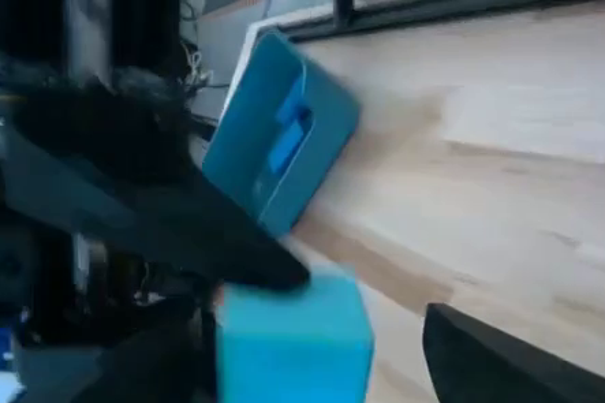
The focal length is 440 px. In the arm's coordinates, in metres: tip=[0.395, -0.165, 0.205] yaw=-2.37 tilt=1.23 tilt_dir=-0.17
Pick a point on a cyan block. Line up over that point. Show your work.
Cyan block: at (292, 339)
Where the gripper would land: (316, 326)
Offset right in the picture ≈ 0.015 m (as if seen from straight overhead; perspective puts the point's pixel left of the landing spot)
Offset up in the picture ≈ -0.010 m
Picture right, in the arm's axes = (cos(yaw), sin(yaw)) = (cos(-2.37), sin(-2.37)) = (-0.717, -0.697)
Picture up, in the arm's axes = (-sin(yaw), cos(yaw)) = (0.697, -0.717)
Move = offset right × picture right + offset up × picture up = 0.015 × (-0.717, -0.697) + (-0.010) × (0.697, -0.717) = (-0.018, -0.003) m
Goal = tip + move = (0.395, -0.165) + (-0.018, -0.003) = (0.377, -0.168) m
Distance to move = √((-0.018)² + (-0.003)²) = 0.018 m
Lined up before the move (within 0.02 m)? 0.018 < 0.02, so yes
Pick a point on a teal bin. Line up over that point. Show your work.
Teal bin: at (290, 120)
Where the gripper would land: (316, 326)
Offset right in the picture ≈ -0.218 m
Offset up in the picture ≈ 0.332 m
Picture right, in the arm's axes = (cos(yaw), sin(yaw)) = (cos(-2.37), sin(-2.37)) = (-0.717, -0.697)
Picture up, in the arm's axes = (-sin(yaw), cos(yaw)) = (0.697, -0.717)
Move = offset right × picture right + offset up × picture up = -0.218 × (-0.717, -0.697) + 0.332 × (0.697, -0.717) = (0.388, -0.086) m
Goal = tip + move = (0.395, -0.165) + (0.388, -0.086) = (0.783, -0.251) m
Distance to move = √(0.388² + (-0.086)²) = 0.397 m
Lined up before the move (within 0.02 m)? 0.397 ≥ 0.02, so no
